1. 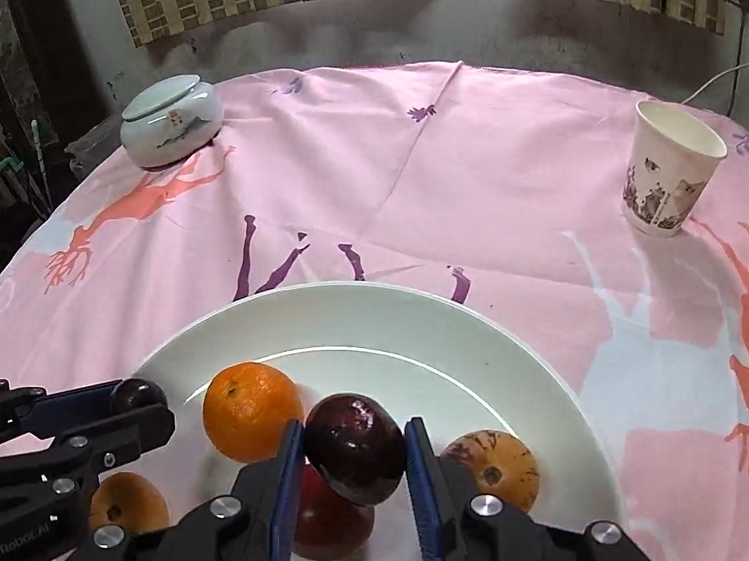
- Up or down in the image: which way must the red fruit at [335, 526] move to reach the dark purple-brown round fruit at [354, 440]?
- Up
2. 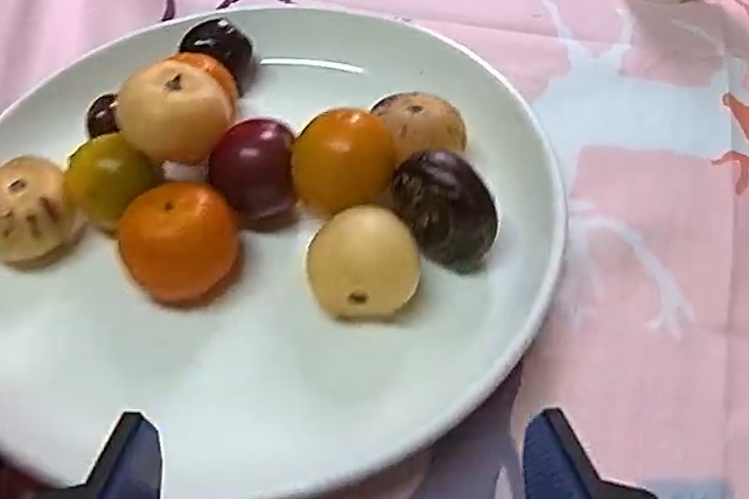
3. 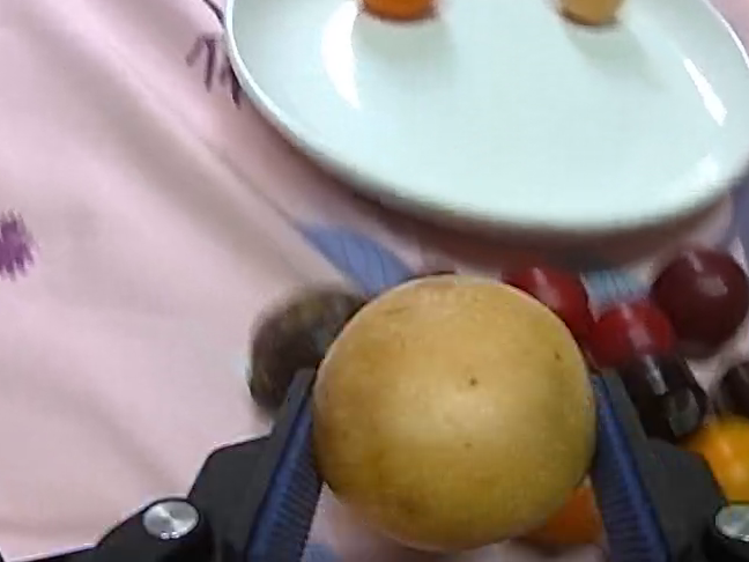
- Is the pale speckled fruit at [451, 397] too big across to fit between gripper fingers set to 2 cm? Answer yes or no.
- Yes
